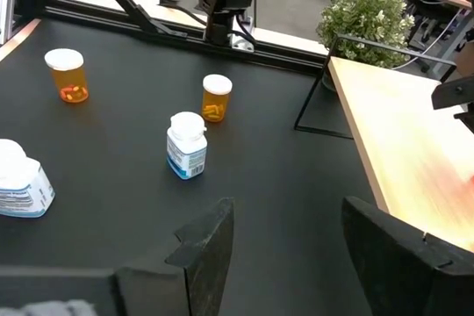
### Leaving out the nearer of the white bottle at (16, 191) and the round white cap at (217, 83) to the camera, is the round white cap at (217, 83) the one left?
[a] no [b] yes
[b]

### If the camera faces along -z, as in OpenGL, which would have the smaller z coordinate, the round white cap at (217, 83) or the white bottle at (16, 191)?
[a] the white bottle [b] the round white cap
[b]

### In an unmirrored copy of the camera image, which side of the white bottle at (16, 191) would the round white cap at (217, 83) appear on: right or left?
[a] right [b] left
[a]

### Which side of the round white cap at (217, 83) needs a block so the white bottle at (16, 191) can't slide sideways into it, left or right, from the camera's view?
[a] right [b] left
[b]

